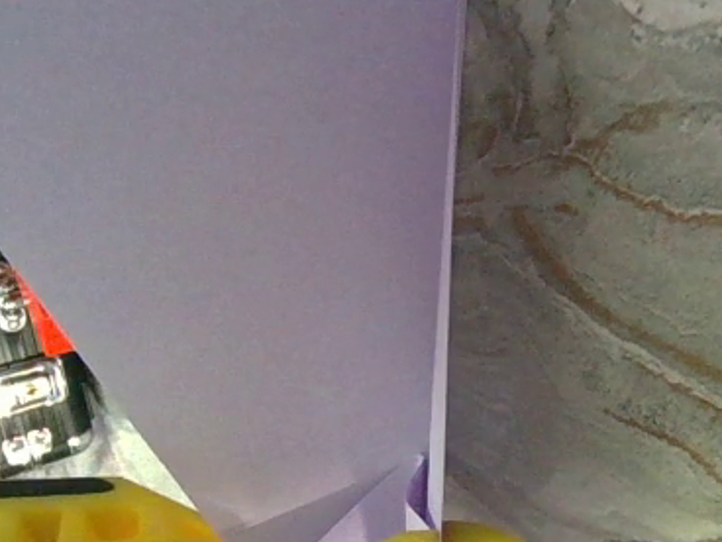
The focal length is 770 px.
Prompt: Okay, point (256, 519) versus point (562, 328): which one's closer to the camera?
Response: Point (562, 328)

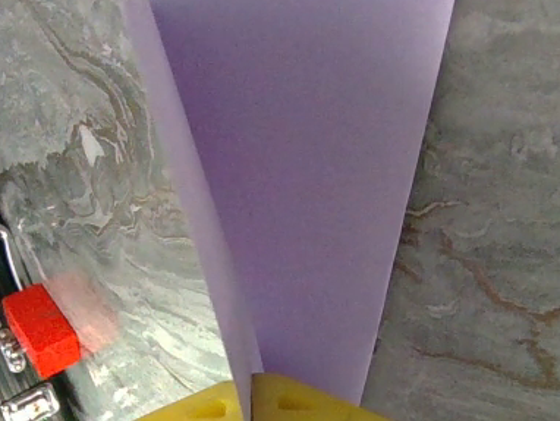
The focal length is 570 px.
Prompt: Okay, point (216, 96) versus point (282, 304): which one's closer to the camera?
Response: Point (216, 96)

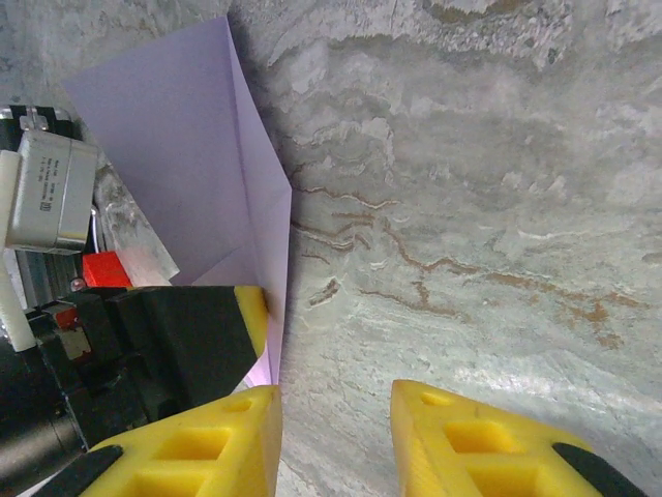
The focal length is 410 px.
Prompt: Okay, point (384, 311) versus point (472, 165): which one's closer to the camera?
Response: Point (472, 165)

